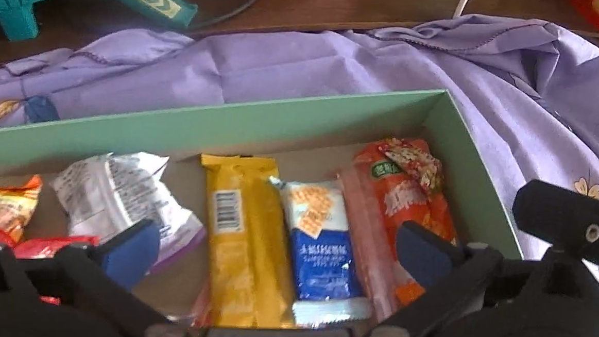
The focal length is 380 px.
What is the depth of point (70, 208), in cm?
21.3
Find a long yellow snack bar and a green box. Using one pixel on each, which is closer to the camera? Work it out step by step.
Long yellow snack bar: pixel (250, 271), depth ≈ 20.4 cm
Green box: pixel (319, 124), depth ≈ 26.3 cm
Depths: 20.4 < 26.3
Closer to the camera: long yellow snack bar
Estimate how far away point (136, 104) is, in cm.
28.6
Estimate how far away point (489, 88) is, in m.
0.344
